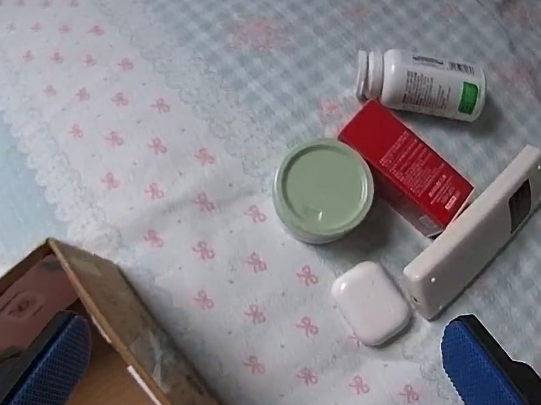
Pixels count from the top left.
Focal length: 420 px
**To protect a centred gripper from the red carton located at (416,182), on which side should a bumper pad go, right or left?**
right

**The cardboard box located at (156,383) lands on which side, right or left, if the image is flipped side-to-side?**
right

